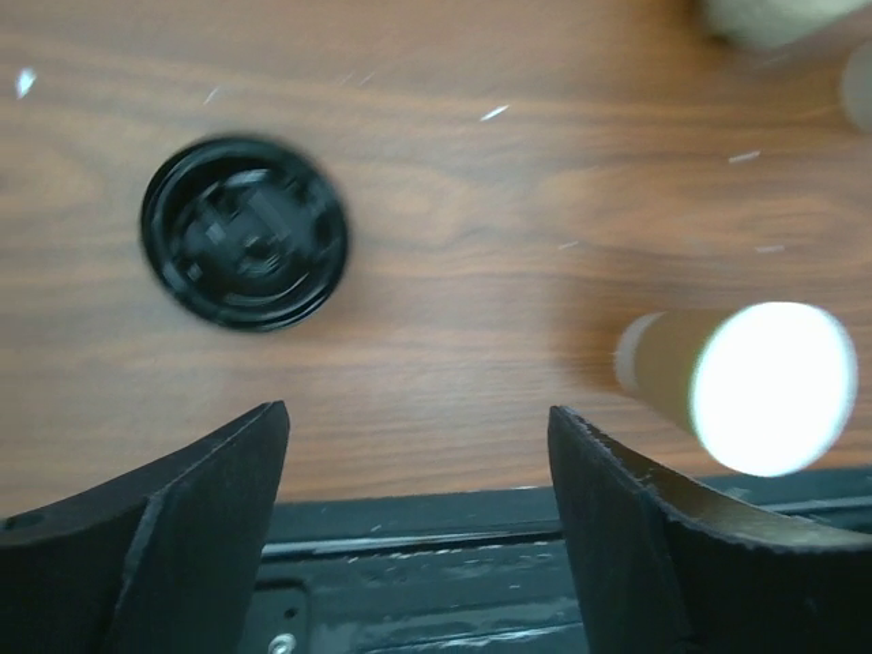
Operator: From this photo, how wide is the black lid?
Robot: roughly 9.2 cm
